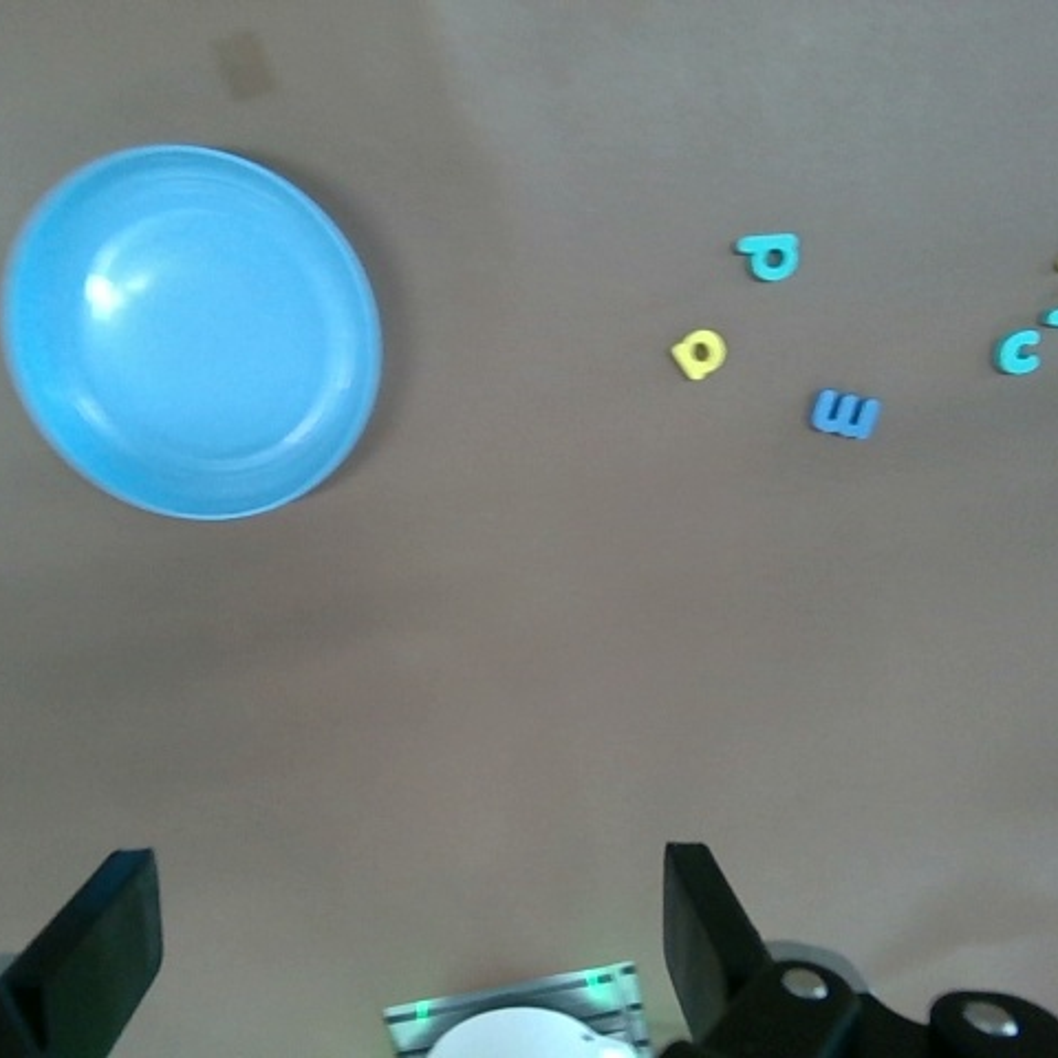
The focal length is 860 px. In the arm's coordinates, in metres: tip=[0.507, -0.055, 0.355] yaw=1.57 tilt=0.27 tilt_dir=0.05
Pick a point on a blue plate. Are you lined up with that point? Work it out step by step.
Blue plate: pixel (190, 320)
Where the gripper would land: (441, 431)
Error right in the image: about -0.137 m
Error up in the image: about 0.067 m
Image right, in the arm's axes = (cos(yaw), sin(yaw)) = (cos(1.57), sin(1.57)) = (0.001, 1.000)
Image up, in the arm's axes = (-sin(yaw), cos(yaw)) = (-1.000, 0.001)
Move = error right * image right + error up * image up = -0.137 * (0.001, 1.000) + 0.067 * (-1.000, 0.001) = (-0.067, -0.137) m
Goal = tip + move = (0.507, -0.055) + (-0.067, -0.137) = (0.440, -0.192) m
Distance to move = sqrt((-0.067)^2 + (-0.137)^2) = 0.153 m
Lined up (within 0.02 m)? 0.153 >= 0.02, so no
